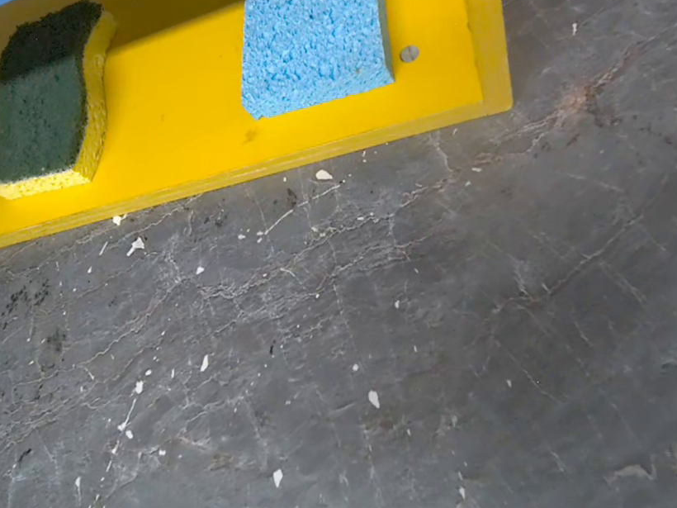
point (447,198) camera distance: 25.0 centimetres.
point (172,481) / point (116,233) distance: 13.1 centimetres.
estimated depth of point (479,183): 24.6 centimetres.
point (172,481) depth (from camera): 25.2 centimetres.
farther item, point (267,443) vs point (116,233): Point (116,233).
